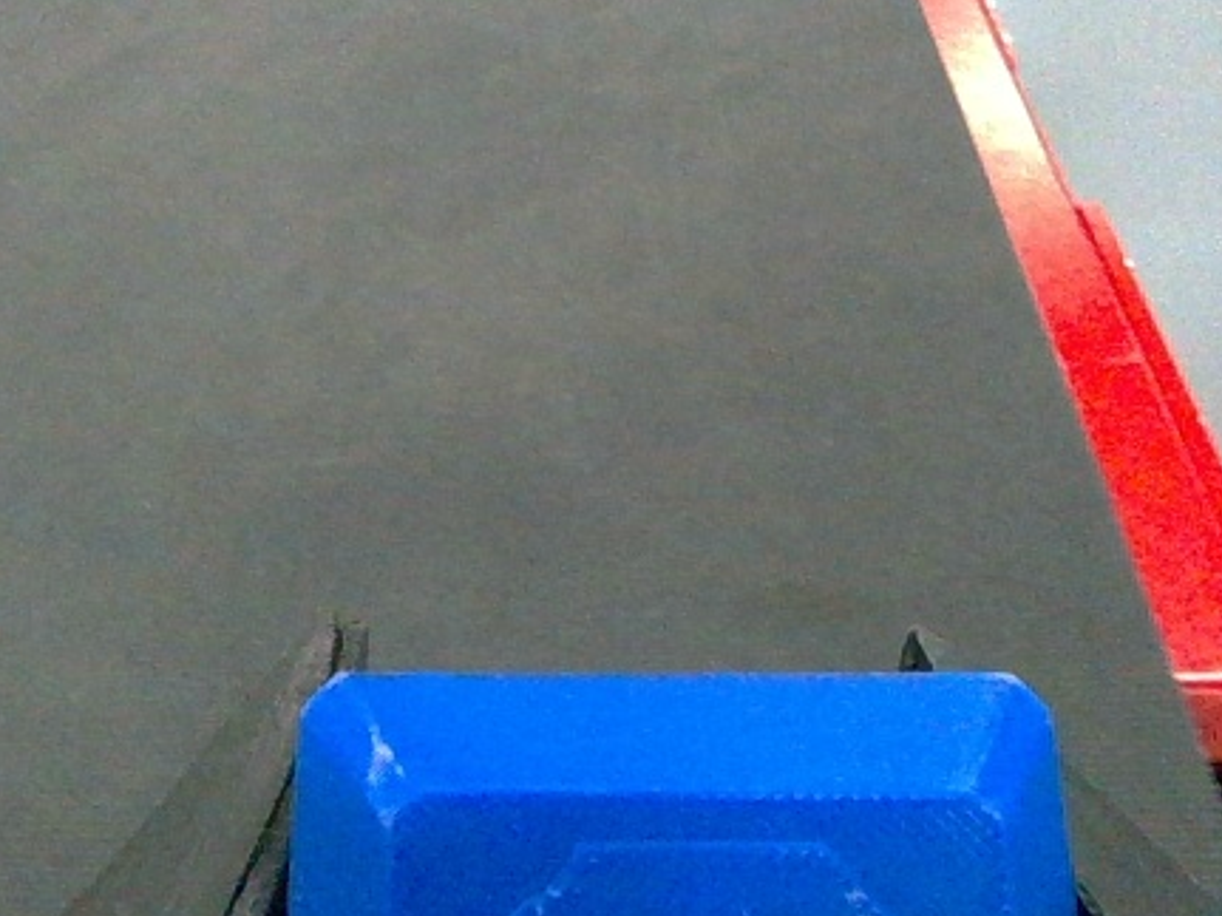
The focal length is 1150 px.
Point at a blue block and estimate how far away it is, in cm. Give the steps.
Position in the image: (715, 846)
Edges: (293, 849), (1067, 849)
Apparent size = 1067 - 293 = 774 px
Physical size: about 4.5 cm
Distance from the camera = focal length * physical size / apparent size = 1150 * 4.5 / 774 = 6.7 cm
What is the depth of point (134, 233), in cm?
59.1
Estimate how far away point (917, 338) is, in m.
0.432
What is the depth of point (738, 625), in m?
0.351
